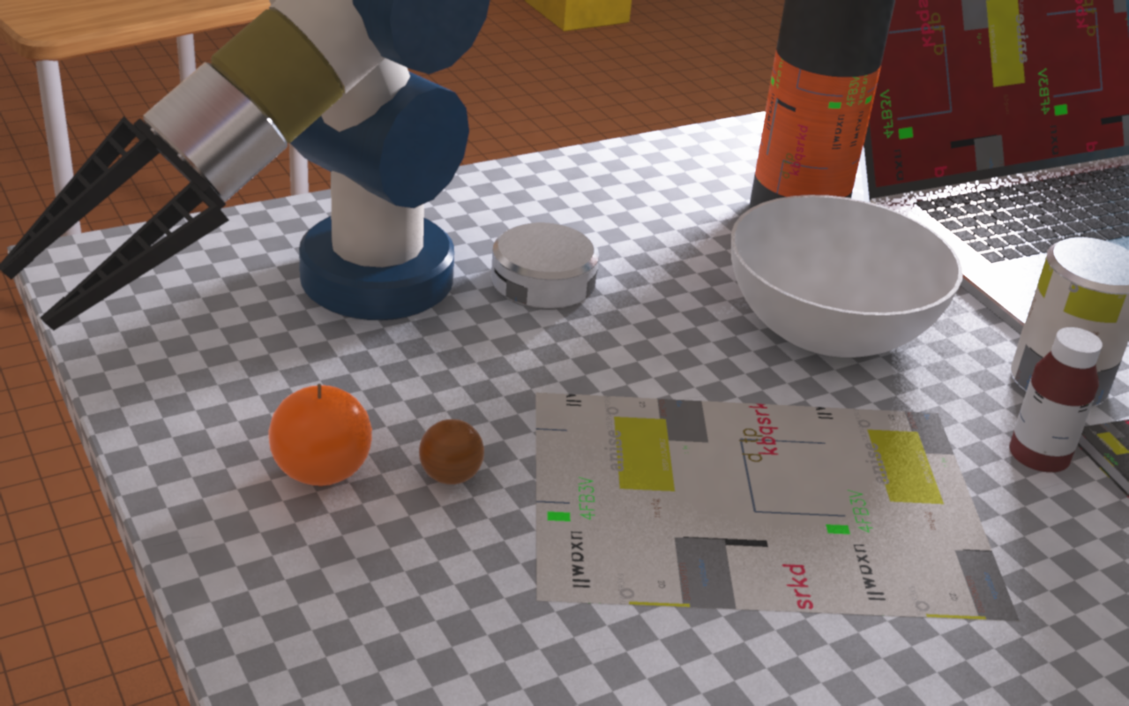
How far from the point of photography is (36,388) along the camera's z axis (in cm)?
199.7

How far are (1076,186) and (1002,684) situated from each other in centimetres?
66.3

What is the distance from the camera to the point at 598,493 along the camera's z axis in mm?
927

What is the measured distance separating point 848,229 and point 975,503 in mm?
292

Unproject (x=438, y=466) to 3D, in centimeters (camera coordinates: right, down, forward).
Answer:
(-8.1, 7.3, 89.9)

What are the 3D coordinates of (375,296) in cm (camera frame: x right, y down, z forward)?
(-14.3, -4.2, 105.7)

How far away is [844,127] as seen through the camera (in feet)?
3.828

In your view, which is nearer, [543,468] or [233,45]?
[233,45]

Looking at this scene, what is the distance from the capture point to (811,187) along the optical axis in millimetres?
1196

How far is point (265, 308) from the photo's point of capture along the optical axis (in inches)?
42.34

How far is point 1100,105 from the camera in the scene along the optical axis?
4.519ft

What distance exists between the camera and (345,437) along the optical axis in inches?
34.66

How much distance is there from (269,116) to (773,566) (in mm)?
421

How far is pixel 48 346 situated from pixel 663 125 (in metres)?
1.992

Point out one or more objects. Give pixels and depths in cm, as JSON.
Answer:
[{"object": "ball", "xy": [452, 451], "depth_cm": 89.6}, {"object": "laptop", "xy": [1004, 133], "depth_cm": 133.2}]

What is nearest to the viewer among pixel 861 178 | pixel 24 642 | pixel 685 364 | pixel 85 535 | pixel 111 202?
pixel 685 364

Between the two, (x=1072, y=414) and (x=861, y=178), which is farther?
(x=861, y=178)

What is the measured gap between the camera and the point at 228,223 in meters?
1.175
